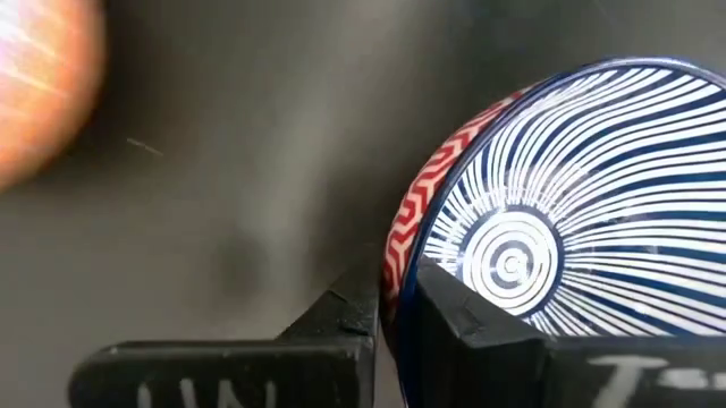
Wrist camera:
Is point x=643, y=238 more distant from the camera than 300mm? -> No
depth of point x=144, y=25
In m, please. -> I'd say 0.140m.
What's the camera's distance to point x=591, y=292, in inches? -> Point x=591, y=292 sits about 5.3in away.
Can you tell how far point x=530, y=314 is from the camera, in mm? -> The depth is 138mm.
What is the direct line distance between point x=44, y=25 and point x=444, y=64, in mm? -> Straight line: 130mm.
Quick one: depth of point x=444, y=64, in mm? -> Maybe 150mm.
